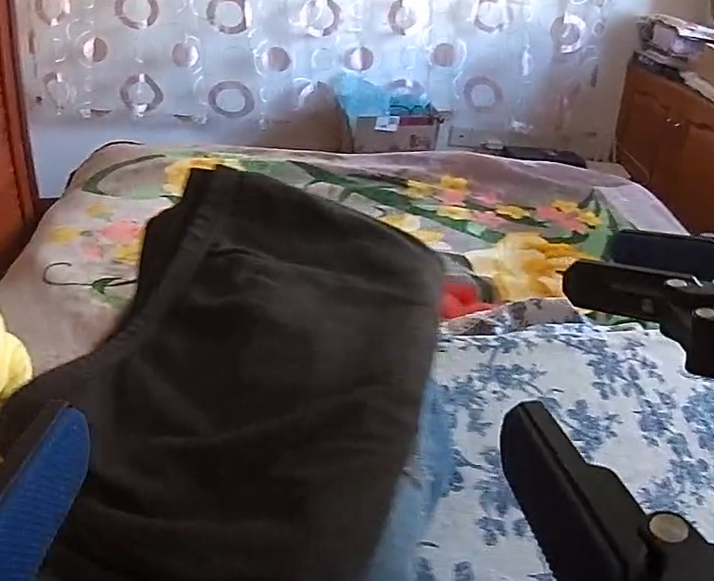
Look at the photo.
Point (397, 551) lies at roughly 155 mm from the camera.
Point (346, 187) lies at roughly 1239 mm from the camera.
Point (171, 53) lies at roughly 1795 mm from the camera.
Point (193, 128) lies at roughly 1954 mm from the camera.
